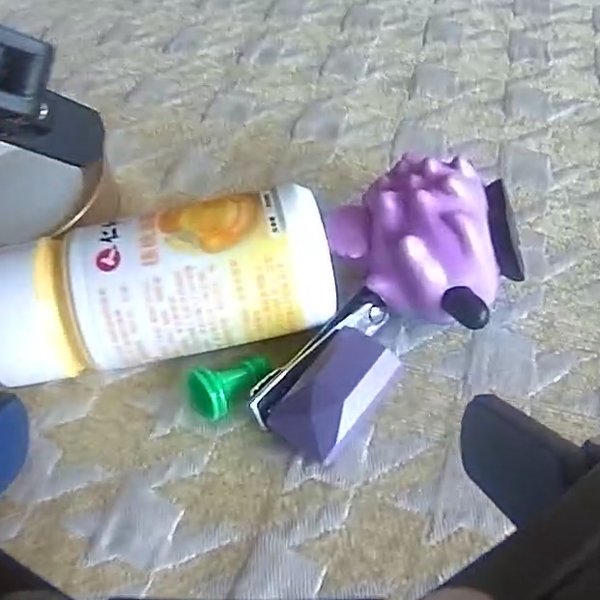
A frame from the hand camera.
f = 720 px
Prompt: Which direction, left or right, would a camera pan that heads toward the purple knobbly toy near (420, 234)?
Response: Right.

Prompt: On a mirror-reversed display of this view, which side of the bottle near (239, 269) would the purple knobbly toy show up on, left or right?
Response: Left.

